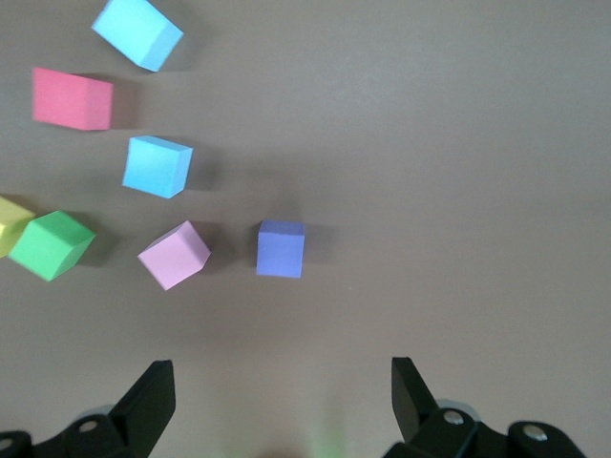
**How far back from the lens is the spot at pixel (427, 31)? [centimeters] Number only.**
46.9

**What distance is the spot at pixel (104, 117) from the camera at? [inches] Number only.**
18.7

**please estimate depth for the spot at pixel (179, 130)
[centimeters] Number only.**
49.6

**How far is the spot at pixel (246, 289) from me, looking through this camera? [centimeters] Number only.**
56.6

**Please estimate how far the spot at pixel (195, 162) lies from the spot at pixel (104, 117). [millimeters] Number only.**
125

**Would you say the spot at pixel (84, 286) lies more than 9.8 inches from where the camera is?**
yep

